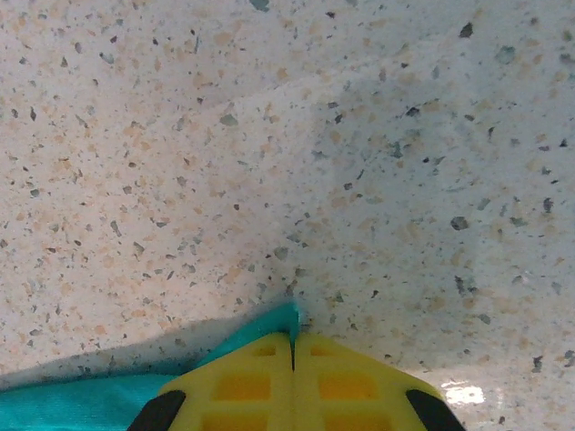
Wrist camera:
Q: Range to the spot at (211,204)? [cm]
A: 9.1 centimetres
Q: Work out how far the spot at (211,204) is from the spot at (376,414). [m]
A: 0.059 metres
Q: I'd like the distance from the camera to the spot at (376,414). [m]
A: 0.058 metres
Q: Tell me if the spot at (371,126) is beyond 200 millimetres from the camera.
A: no
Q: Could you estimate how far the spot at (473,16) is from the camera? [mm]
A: 70 millimetres
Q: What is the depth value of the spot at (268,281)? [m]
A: 0.092 metres
